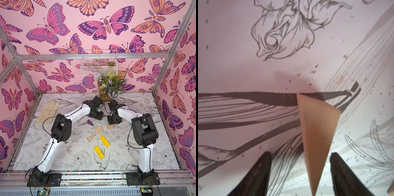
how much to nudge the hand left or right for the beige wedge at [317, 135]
Right 0.010 m.
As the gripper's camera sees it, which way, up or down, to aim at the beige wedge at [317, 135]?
Up.
